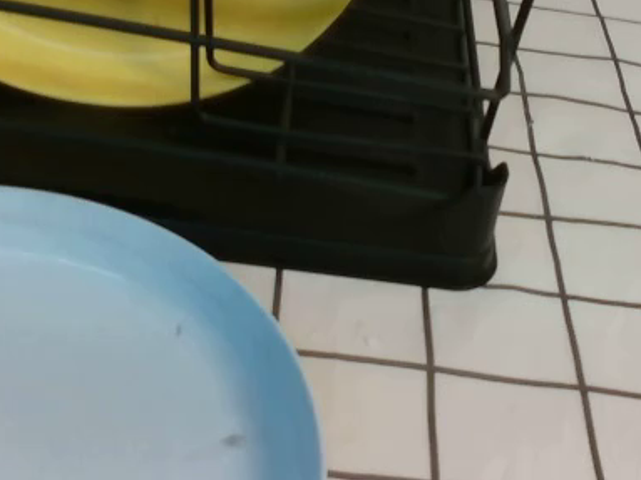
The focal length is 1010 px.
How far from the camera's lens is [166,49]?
0.371 m

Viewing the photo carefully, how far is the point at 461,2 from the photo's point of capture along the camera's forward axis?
1.466 ft

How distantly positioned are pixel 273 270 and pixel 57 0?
0.411 feet

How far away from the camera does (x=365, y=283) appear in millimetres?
339

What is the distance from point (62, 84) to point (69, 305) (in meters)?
0.096

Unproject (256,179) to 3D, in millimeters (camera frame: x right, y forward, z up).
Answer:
(-21, 341, 20)

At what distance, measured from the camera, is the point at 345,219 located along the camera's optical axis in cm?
34.1

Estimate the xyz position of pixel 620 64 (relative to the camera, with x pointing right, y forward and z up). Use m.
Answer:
(0.140, 0.464, 0.082)

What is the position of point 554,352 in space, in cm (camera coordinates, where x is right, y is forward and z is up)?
(7.7, 33.2, -3.7)

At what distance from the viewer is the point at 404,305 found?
1.099ft

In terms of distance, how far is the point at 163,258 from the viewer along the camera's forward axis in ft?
1.024

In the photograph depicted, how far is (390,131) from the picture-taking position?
1.222 feet

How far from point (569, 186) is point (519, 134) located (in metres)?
0.033

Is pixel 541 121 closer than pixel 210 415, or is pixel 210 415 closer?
pixel 210 415

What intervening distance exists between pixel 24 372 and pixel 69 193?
71mm

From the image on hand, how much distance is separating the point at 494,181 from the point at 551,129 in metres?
0.093

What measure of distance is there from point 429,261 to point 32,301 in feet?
0.415

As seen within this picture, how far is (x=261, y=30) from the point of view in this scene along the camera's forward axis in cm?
36.2

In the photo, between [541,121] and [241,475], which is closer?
[241,475]

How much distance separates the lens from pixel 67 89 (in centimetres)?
35.9
